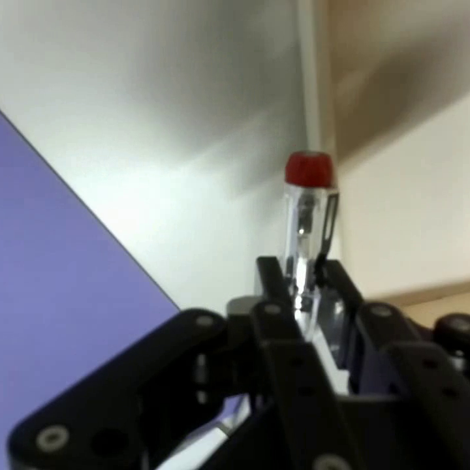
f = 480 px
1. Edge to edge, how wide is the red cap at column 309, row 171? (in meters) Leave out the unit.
0.016
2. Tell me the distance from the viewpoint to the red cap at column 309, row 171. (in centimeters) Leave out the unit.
15.8
